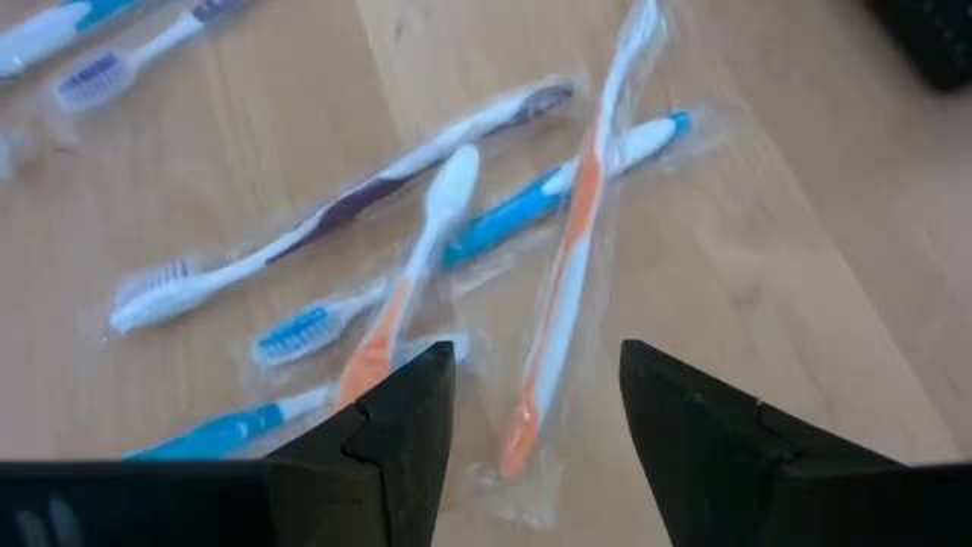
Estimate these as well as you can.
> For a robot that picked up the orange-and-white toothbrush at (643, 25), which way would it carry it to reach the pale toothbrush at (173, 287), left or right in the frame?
Left.
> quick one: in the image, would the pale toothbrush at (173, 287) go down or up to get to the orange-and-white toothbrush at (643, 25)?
Up.
